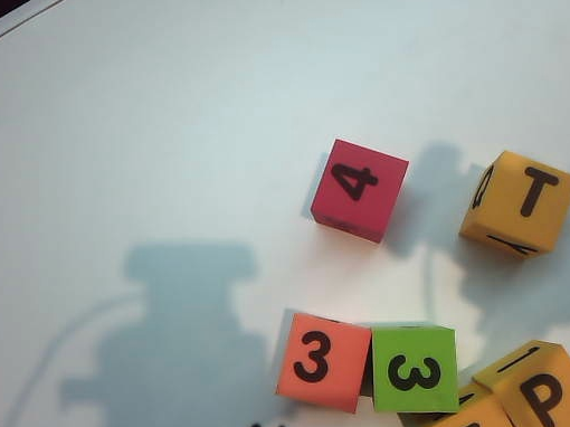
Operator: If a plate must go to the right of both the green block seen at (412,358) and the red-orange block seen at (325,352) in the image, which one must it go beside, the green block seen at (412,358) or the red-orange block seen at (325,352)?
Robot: The green block.
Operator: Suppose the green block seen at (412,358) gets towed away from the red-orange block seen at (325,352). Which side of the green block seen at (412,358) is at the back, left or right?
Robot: Left.
